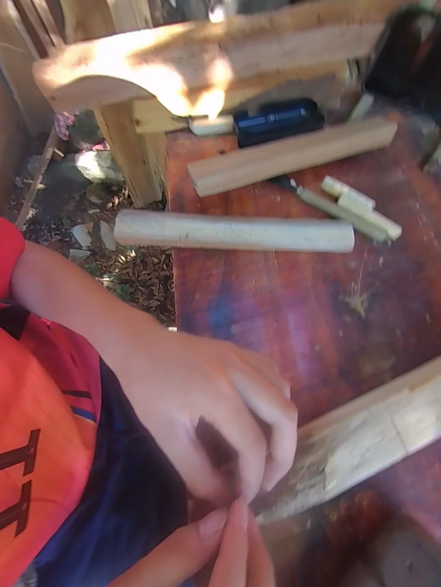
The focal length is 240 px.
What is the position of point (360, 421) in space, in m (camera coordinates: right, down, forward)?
(0.107, 0.098, 0.182)

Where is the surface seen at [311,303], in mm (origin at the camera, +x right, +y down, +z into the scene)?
(94, 11, 243)

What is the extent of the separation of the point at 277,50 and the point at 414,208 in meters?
0.251

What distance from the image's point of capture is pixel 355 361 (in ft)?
0.733

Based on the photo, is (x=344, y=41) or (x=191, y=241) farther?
(x=344, y=41)

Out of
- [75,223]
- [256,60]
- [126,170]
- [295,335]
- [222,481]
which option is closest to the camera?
[222,481]

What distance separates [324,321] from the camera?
0.237m

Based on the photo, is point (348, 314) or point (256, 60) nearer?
point (348, 314)

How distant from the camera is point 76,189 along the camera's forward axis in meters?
1.420

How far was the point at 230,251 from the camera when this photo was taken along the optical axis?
0.859ft

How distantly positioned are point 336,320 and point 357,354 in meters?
0.037

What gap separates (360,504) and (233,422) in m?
0.145

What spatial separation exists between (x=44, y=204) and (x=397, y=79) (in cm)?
160.3

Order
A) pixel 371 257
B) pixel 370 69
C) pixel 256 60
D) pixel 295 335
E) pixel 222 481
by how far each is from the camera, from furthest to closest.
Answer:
pixel 370 69, pixel 256 60, pixel 371 257, pixel 295 335, pixel 222 481

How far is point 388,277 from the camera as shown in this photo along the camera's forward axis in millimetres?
250

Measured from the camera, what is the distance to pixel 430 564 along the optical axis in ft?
0.479

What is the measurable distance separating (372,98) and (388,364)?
0.366 m

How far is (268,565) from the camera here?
13.4 centimetres

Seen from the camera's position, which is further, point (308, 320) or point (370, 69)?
point (370, 69)

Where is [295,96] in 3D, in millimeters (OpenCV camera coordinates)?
(98, -259, 310)

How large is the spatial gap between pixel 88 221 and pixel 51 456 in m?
1.318

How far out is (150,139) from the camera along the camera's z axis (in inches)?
38.43

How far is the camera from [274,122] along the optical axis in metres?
0.314
